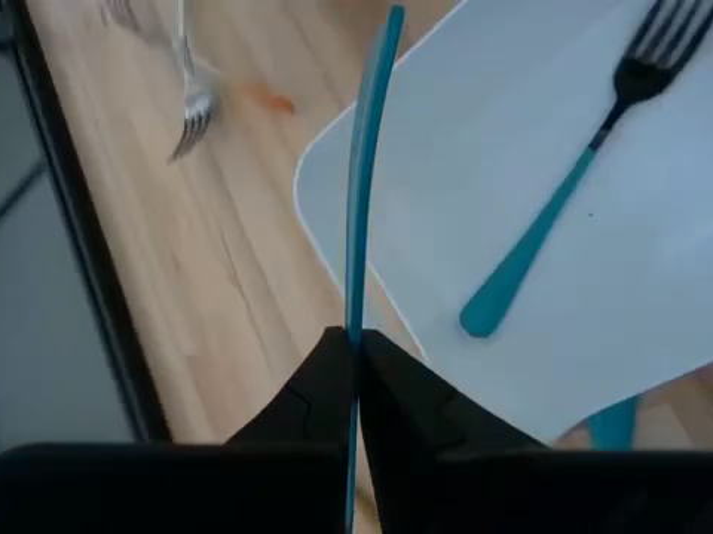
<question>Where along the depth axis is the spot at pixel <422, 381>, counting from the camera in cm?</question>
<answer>7.8</answer>
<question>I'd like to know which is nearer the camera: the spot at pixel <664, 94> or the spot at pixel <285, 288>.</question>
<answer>spot at pixel <664, 94></answer>
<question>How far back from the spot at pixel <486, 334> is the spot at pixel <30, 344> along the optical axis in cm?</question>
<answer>167.1</answer>
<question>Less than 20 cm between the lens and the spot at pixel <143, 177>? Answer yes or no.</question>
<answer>no</answer>
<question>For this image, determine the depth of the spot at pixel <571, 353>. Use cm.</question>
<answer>21.8</answer>
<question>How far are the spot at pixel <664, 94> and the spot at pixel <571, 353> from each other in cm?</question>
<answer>11.3</answer>
